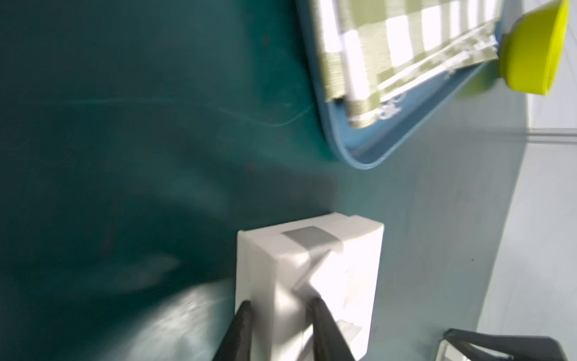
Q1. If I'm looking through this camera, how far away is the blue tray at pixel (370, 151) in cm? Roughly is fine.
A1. 15 cm, roughly.

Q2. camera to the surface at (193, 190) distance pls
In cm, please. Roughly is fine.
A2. I'd say 9 cm.

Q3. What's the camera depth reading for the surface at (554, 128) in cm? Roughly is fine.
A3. 66 cm or so.

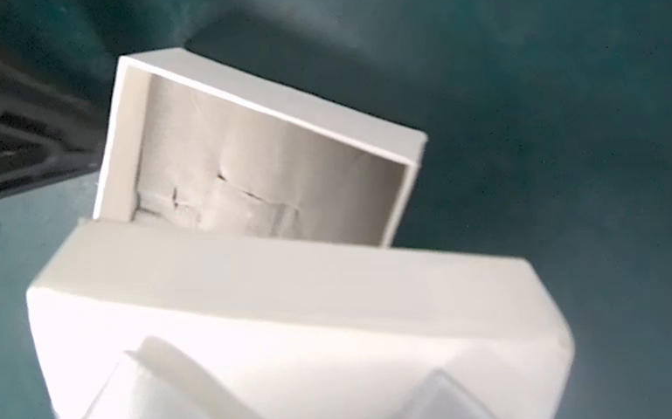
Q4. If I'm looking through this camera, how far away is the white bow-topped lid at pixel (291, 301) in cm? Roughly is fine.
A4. 8 cm, roughly.

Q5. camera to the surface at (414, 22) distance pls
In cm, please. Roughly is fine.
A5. I'd say 15 cm.

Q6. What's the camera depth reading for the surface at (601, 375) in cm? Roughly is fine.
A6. 16 cm or so.

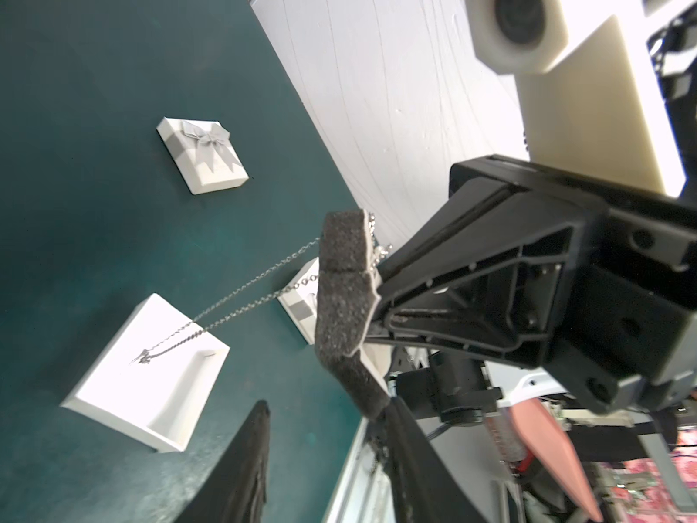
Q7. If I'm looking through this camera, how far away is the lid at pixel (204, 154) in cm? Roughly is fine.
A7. 30 cm, roughly.

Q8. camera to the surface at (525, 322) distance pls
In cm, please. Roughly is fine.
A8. I'd say 11 cm.

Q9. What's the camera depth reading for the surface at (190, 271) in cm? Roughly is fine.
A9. 26 cm or so.

